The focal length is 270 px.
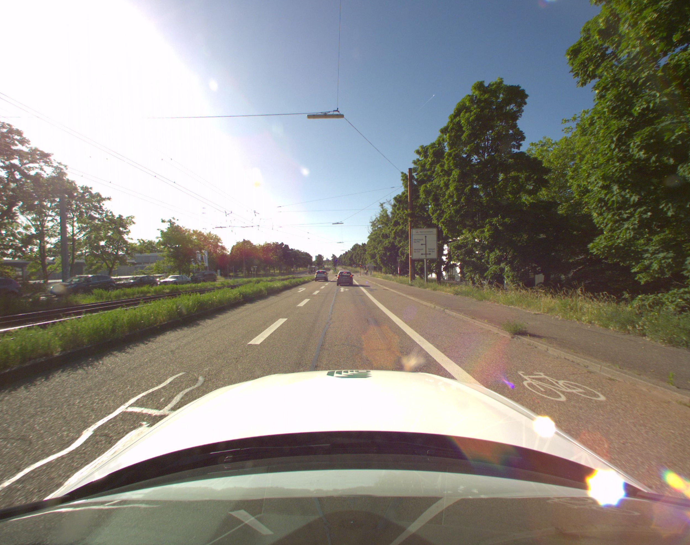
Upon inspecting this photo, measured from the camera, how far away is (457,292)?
14.6 m

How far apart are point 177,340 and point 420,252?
1972 centimetres

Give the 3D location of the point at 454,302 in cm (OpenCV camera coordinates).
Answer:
(480, 128, 1171)

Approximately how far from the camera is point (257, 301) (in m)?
13.5

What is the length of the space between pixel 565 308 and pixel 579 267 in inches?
650

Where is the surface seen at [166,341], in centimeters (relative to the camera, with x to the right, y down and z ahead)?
(-382, 147, 575)

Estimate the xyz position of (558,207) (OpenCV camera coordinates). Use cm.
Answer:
(1146, -345, 1426)

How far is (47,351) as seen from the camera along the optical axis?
4557 millimetres

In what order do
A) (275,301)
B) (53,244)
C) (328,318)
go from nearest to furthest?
1. (328,318)
2. (275,301)
3. (53,244)

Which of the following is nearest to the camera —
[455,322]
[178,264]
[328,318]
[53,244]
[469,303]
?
[455,322]

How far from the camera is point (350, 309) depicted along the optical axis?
10.0 metres

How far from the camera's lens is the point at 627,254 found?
7.58 meters

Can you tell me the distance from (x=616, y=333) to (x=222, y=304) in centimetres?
1200

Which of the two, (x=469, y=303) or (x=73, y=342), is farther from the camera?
(x=469, y=303)

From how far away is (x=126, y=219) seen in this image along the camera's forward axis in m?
36.6

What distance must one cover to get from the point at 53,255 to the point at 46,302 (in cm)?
2228

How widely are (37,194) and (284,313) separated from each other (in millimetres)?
27924

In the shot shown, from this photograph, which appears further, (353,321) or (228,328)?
(353,321)

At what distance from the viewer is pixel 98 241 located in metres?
30.1

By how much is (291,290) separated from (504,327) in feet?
54.8

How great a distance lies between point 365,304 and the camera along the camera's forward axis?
1174 cm

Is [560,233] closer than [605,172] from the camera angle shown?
No

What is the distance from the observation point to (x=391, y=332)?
6.36 meters
